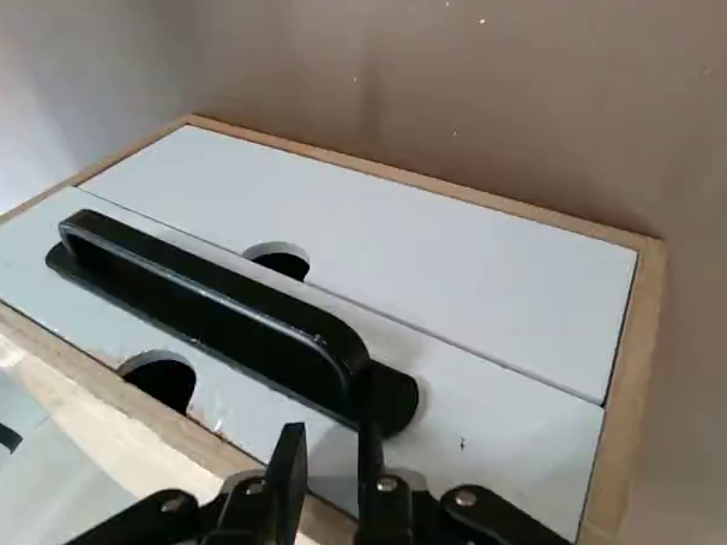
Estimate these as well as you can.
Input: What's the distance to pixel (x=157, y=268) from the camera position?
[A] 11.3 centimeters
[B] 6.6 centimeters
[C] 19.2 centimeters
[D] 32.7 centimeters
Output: C
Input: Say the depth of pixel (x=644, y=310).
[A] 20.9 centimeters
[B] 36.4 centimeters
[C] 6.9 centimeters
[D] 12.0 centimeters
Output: A
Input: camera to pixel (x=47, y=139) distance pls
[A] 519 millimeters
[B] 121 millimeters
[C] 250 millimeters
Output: A
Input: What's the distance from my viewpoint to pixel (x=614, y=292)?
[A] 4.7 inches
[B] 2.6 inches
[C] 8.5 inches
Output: C
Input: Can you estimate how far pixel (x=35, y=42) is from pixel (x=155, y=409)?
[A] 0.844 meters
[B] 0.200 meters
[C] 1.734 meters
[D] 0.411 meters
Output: D
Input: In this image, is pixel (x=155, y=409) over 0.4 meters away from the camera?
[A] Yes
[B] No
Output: B
